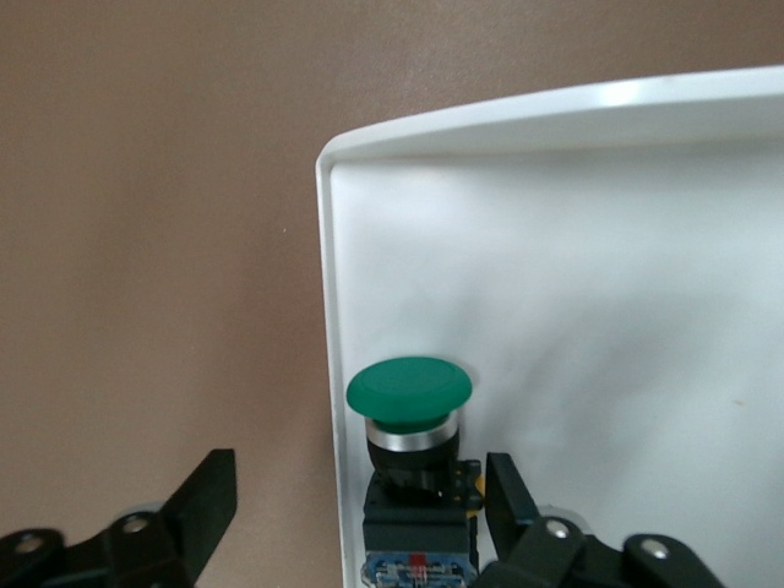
Would the part of the drawer near (550, 245) survive a crop that discards the right half of the image?
Answer:
No.
Which vertical edge of the frame is not the closest one to the drawer near (550, 245), left or right?
Answer:
Left.
